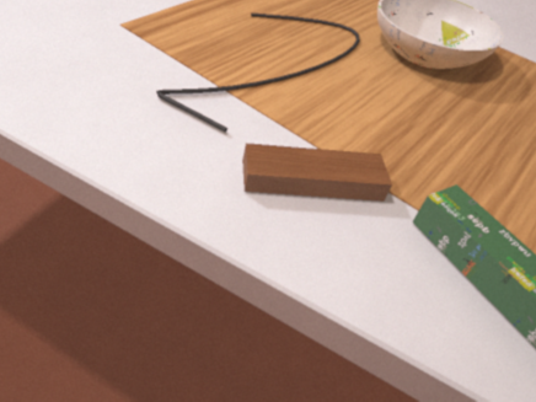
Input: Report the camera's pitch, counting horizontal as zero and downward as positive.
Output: About 45°
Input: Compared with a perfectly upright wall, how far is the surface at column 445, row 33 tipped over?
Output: About 51°
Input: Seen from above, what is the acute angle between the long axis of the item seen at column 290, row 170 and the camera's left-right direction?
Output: About 4°
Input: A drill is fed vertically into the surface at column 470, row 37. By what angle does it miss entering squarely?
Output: About 47°
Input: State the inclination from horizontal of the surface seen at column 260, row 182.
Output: About 90°
